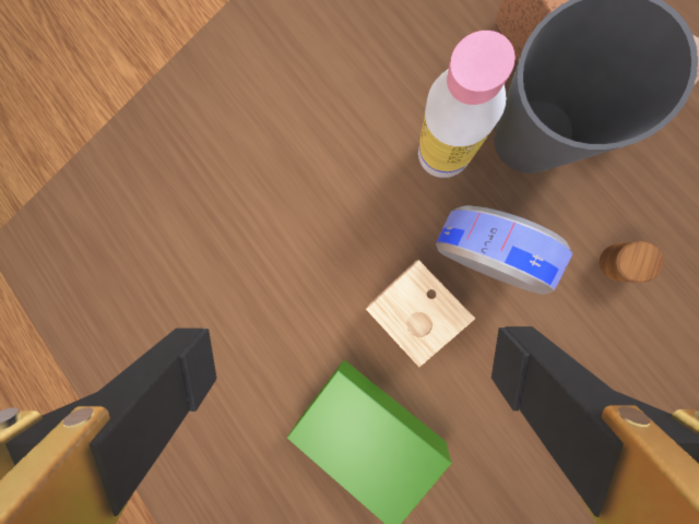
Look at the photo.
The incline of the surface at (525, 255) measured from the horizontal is 6 deg.
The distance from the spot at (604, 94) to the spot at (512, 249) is 14 centimeters.
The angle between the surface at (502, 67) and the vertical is 90 deg.
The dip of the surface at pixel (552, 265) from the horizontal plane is 34 deg.
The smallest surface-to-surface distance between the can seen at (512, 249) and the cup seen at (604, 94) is 5 centimeters.
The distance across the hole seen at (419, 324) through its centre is 2 centimeters.
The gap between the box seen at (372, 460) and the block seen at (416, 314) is 5 centimeters.
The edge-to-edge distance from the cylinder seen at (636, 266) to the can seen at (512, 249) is 5 centimeters.
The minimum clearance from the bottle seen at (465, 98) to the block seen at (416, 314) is 8 centimeters.
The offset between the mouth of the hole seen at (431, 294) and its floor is 1 centimeter.
